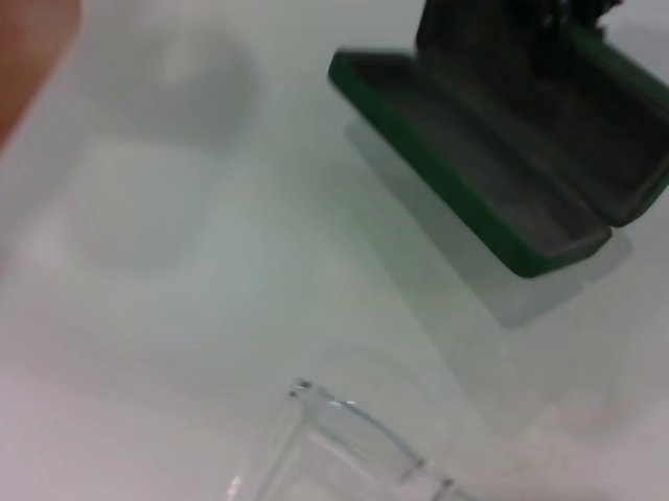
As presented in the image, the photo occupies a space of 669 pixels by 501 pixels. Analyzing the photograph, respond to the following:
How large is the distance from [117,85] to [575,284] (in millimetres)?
302

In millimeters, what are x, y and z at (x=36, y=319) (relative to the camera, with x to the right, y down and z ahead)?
(-149, 33, 313)

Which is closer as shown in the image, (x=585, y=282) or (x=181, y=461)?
(x=181, y=461)

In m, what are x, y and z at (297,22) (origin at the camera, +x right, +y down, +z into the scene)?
(-0.030, -0.155, 0.430)

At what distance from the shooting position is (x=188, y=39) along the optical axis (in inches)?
15.90

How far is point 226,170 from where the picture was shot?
1.215ft

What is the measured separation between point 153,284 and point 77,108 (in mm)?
117

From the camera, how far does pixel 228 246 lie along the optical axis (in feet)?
1.152

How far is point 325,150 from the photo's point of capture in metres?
0.393

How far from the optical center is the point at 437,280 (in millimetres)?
373

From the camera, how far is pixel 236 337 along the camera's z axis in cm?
33.2

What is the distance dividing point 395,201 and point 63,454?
0.737ft

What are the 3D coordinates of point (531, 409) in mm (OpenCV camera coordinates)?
(106, 88, 355)

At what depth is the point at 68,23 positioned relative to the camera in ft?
1.268

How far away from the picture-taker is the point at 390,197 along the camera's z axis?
39.0 centimetres

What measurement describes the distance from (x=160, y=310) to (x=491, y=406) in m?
0.186

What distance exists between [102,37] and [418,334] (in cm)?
26.2

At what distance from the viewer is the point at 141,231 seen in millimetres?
343

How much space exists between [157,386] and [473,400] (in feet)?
0.549

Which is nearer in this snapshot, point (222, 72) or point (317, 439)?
point (317, 439)

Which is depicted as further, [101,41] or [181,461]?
[101,41]
